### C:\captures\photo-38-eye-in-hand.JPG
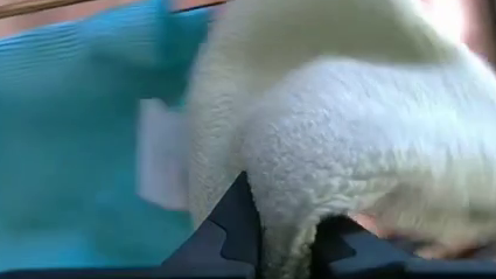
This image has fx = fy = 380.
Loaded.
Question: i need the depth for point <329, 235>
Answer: Estimated at 7.0 cm.

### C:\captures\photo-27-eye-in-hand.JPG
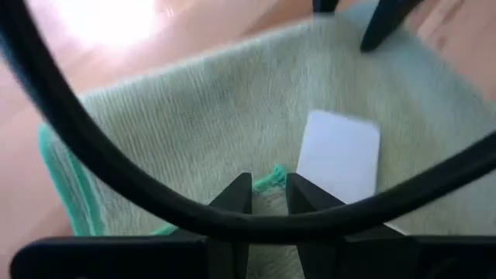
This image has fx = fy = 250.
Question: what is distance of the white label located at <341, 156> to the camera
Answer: I'd say 13.0 cm.

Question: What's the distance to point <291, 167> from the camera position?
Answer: Estimated at 12.8 cm.

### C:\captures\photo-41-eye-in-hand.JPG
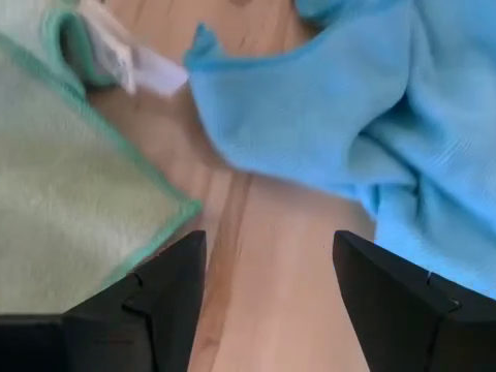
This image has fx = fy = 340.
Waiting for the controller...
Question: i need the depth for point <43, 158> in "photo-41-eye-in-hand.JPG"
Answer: About 15.1 cm.

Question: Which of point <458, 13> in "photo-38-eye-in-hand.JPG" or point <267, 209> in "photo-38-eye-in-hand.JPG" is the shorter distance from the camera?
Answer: point <267, 209> in "photo-38-eye-in-hand.JPG"

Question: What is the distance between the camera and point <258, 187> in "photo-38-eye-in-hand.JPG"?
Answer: About 8.6 cm.

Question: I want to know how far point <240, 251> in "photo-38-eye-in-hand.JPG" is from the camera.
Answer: Point <240, 251> in "photo-38-eye-in-hand.JPG" sits about 6.3 cm away.

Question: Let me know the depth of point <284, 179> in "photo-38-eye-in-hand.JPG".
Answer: Around 8.3 cm.

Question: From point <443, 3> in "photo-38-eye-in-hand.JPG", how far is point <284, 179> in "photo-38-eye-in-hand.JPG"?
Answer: Estimated: 35.2 cm.

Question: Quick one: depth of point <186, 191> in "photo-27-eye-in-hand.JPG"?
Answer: Approximately 12.3 cm.

